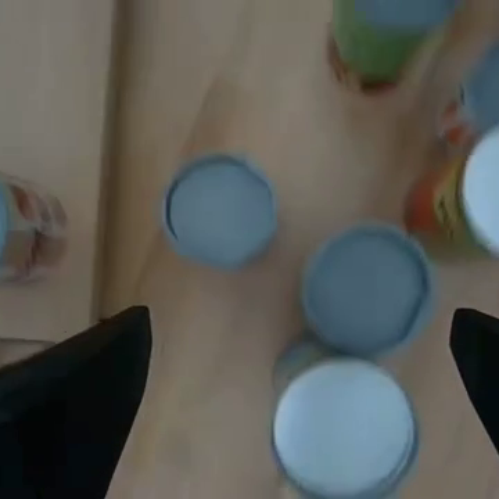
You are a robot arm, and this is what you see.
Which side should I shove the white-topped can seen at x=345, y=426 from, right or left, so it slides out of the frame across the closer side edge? left
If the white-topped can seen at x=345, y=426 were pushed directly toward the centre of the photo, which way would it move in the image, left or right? left
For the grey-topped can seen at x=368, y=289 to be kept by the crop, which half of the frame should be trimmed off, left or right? left
